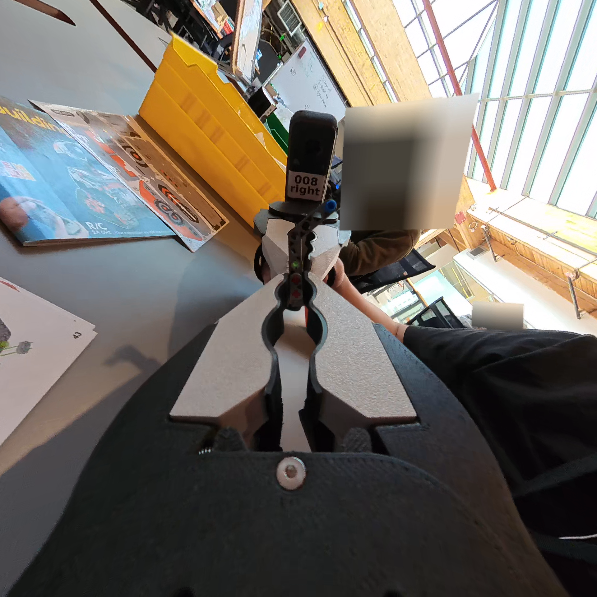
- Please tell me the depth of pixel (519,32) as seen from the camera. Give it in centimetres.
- Around 440cm.
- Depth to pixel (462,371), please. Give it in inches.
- Around 14in.
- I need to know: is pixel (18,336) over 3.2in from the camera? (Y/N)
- Y.
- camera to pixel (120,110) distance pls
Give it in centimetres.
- Around 31cm.
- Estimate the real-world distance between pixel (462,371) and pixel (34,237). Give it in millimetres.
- Around 463mm.
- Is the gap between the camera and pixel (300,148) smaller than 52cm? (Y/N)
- Y.
